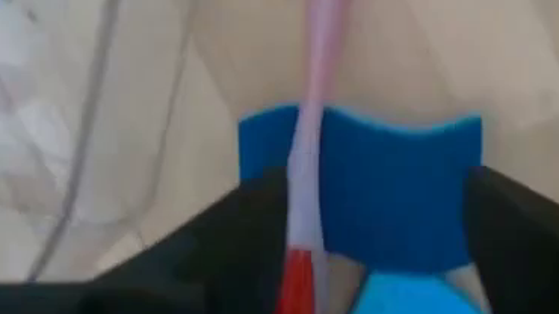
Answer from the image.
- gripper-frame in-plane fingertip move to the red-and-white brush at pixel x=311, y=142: Left 0.8 in and down 1.2 in.
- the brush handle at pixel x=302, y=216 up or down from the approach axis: Down.
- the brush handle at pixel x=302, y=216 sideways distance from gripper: Left 0.9 in.
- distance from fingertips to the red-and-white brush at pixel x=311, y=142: 3.9 in.
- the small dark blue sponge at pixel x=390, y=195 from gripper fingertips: 3.9 in.
